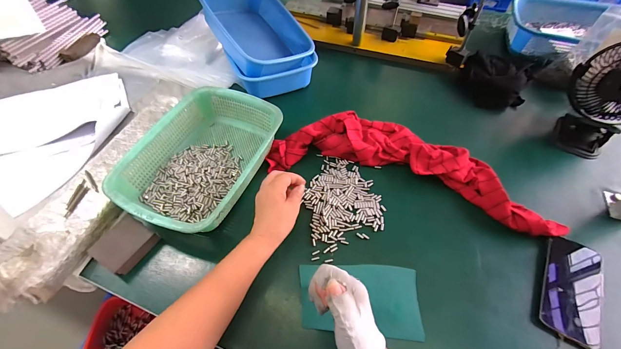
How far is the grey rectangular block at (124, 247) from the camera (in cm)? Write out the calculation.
Opposite edges: (142, 223), (102, 266)
Real span ≈ 9.4 cm
Span in pixels = √((142 − 102)² + (266 − 223)²) = 59 px
Focal length ≈ 270 px
Distance = focal length × real span / span in pixels = 270 × 9.4 / 59 = 43.0 cm
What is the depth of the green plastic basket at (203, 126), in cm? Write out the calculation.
Opposite edges: (243, 92), (146, 221)
Real span ≈ 30.7 cm
Span in pixels = √((243 − 146)² + (221 − 92)²) = 161 px
Distance = focal length × real span / span in pixels = 270 × 30.7 / 161 = 51.5 cm
